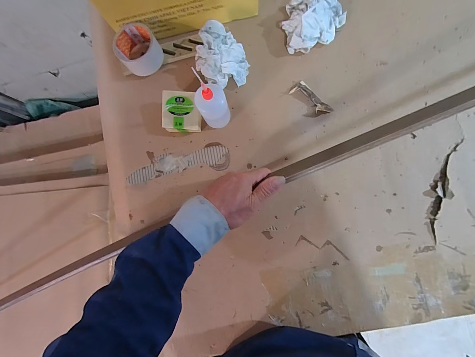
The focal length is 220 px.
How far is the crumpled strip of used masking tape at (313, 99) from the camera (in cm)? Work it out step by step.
Opposite edges: (295, 83), (329, 113)
Real size ≈ 8.9 cm
Size in the image = sqrt((329 - 295)^2 + (113 - 83)^2) = 45 px
Depth = focal length * real size / size in the image = 220 * 8.9 / 45 = 43.5 cm
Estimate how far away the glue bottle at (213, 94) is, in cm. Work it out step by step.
Opposite edges: (193, 67), (211, 127)
Real size ≈ 11.1 cm
Size in the image = sqrt((211 - 193)^2 + (127 - 67)^2) = 63 px
Depth = focal length * real size / size in the image = 220 * 11.1 / 63 = 38.8 cm
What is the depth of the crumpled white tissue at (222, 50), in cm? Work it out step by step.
Opposite edges: (222, 24), (222, 88)
Real size ≈ 13.1 cm
Size in the image = 88 - 24 = 64 px
Depth = focal length * real size / size in the image = 220 * 13.1 / 64 = 45.0 cm
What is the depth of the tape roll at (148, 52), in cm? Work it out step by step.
Opposite edges: (120, 29), (157, 71)
Real size ≈ 11.8 cm
Size in the image = sqrt((157 - 120)^2 + (71 - 29)^2) = 56 px
Depth = focal length * real size / size in the image = 220 * 11.8 / 56 = 46.4 cm
